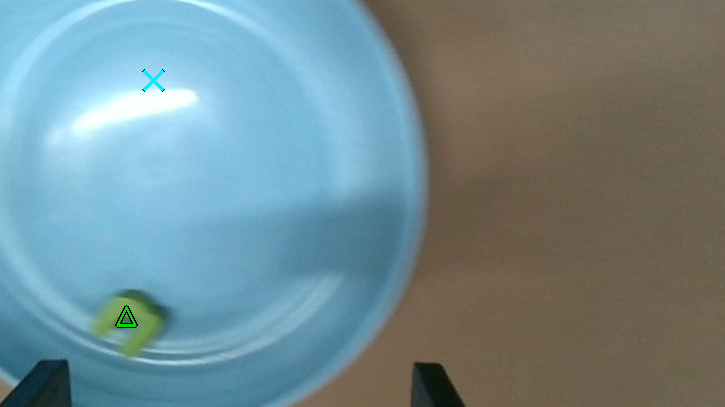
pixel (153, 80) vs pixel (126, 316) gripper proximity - pixel (126, 316)
